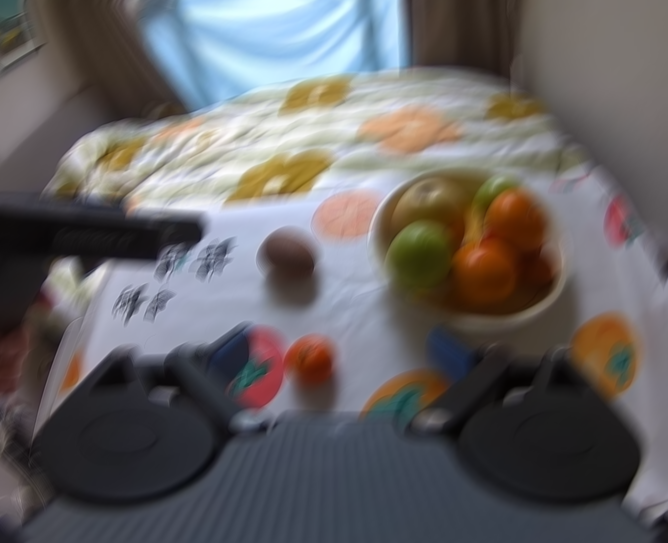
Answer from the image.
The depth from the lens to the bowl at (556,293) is 8.4 inches.
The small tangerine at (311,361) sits 9.0 inches from the camera.
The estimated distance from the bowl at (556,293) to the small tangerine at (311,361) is 8.2 inches.
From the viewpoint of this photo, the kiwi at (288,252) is 11.8 inches away.
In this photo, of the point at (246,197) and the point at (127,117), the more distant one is the point at (127,117).
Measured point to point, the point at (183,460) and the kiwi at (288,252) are 10.3 inches apart.
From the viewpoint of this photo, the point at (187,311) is 12.2 inches away.
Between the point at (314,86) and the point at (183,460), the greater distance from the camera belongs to the point at (314,86).
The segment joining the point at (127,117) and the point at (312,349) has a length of 73.5 inches.
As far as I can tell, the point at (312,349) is 9.1 inches from the camera.
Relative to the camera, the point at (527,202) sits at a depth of 9.0 inches.
